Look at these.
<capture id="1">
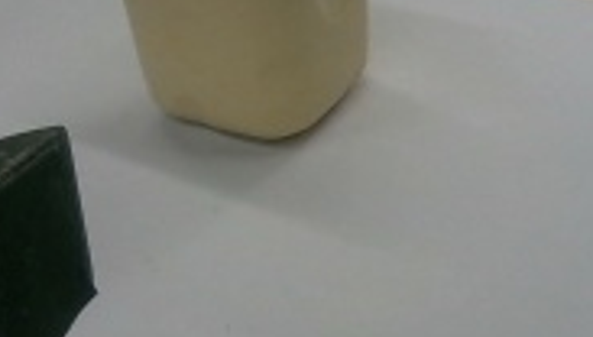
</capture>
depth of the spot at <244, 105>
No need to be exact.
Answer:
About 293 mm
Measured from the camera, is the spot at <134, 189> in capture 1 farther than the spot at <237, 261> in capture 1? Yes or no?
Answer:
Yes
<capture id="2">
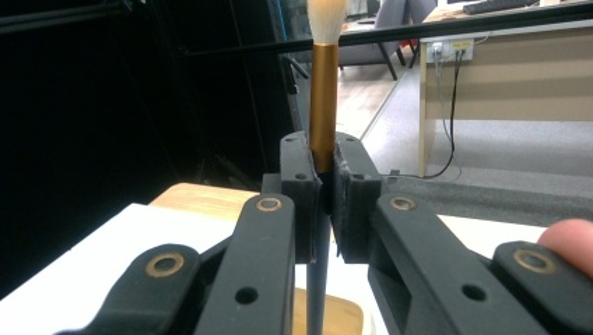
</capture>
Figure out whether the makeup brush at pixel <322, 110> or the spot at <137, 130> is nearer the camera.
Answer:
The makeup brush at pixel <322, 110>
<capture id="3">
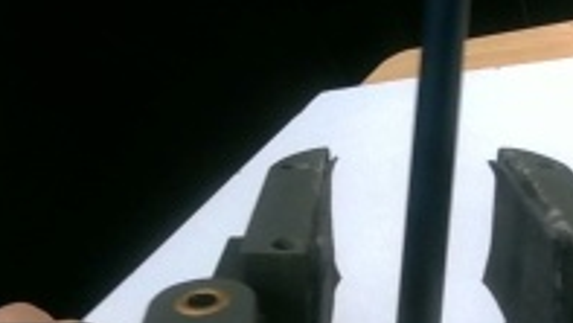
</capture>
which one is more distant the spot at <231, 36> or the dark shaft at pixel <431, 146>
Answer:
The spot at <231, 36>
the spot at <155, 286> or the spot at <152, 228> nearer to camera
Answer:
The spot at <155, 286>
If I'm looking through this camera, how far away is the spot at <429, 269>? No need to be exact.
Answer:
About 92 mm
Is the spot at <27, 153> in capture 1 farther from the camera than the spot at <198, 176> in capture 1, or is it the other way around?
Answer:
The spot at <198, 176> in capture 1
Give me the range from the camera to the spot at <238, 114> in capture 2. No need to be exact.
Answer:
About 1454 mm
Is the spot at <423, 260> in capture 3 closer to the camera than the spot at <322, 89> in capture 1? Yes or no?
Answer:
Yes
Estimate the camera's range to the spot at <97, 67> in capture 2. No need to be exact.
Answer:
About 1145 mm
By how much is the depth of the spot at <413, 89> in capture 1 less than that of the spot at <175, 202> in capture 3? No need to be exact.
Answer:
922 mm
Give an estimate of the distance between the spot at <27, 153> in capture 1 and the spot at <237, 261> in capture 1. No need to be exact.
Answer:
About 175 mm
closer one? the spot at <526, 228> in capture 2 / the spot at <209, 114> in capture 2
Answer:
The spot at <526, 228> in capture 2
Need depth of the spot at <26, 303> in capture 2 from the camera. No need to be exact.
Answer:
About 393 mm
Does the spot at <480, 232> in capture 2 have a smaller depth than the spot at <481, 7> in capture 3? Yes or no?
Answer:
Yes
